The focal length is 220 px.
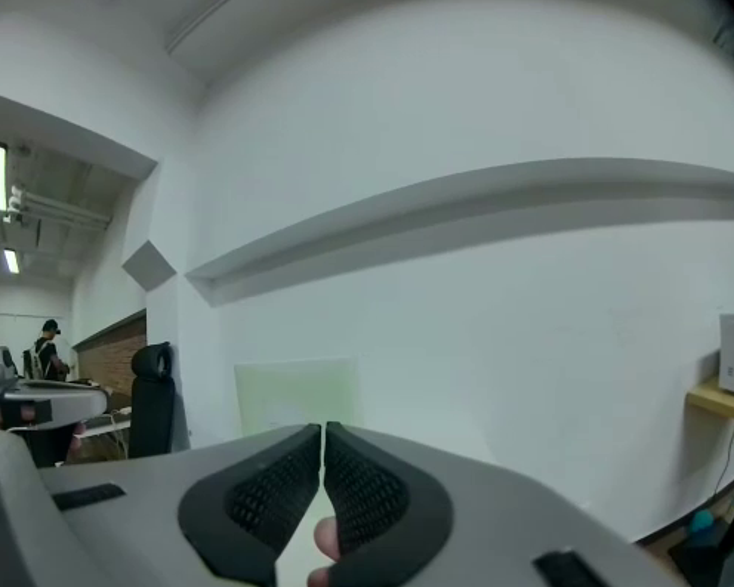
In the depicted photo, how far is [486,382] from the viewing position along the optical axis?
23.93 inches

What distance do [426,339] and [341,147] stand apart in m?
0.67

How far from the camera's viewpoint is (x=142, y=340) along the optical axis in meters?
1.23

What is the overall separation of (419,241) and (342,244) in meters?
0.27

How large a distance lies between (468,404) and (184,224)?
1415mm

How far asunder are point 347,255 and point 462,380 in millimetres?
557

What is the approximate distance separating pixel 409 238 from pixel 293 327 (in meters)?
0.52

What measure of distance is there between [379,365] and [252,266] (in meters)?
0.69

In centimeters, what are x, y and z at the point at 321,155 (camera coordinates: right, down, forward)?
(-13.7, -46.5, 68.6)

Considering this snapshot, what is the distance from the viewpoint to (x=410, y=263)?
0.72 metres

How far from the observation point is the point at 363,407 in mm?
689

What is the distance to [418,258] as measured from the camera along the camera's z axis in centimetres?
72.1

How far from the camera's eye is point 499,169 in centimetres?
54.2

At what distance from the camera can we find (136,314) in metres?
1.08

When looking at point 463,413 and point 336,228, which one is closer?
point 463,413

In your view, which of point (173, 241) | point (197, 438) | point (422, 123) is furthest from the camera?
point (173, 241)

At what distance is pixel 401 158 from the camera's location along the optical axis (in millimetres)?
604

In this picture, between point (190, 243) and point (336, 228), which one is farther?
point (190, 243)

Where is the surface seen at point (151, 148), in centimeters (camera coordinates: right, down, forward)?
(-114.1, -86.2, 78.8)

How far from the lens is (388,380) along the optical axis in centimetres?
68.4

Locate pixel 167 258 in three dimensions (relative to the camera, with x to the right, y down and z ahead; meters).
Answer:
(-0.889, -0.186, 0.774)

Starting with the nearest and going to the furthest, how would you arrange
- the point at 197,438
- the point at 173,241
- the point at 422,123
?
the point at 422,123, the point at 197,438, the point at 173,241

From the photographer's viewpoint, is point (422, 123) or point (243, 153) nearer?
point (422, 123)
